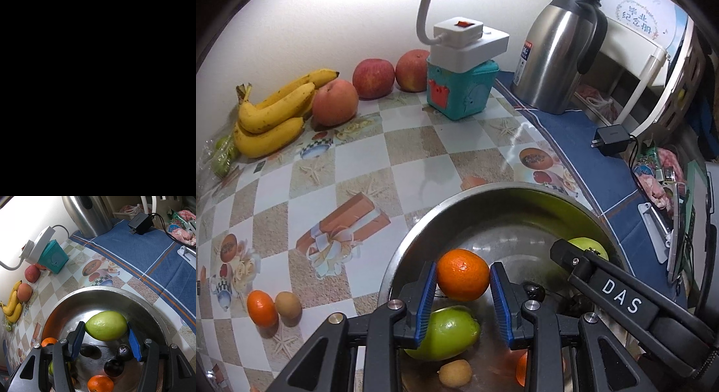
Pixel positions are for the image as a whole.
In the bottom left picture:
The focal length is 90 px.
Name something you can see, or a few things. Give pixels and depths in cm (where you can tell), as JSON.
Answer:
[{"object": "mandarin", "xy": [100, 384]}, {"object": "bowl", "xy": [90, 294], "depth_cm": 15.1}, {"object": "large green mango", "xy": [106, 325], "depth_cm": 9.7}]

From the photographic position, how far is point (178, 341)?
0.085 meters

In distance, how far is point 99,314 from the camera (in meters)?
0.110

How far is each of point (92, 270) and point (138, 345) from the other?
0.182m

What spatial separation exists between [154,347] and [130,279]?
128 mm

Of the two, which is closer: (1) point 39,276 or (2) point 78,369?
(2) point 78,369

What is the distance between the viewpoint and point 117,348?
4.38 inches

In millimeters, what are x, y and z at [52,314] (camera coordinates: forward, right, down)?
(166, -91, 40)

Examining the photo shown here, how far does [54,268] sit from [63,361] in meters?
0.262

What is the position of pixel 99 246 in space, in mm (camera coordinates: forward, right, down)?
(244, 3, -139)

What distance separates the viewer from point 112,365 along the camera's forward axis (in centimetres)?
9.6

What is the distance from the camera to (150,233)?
0.198 metres

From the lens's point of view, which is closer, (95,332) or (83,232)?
(95,332)

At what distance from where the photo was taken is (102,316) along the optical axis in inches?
4.11

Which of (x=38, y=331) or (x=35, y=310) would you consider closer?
(x=38, y=331)

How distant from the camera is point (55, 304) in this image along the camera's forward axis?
21.5 cm

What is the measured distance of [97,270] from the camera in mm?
203

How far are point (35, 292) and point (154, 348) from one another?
14.56 inches
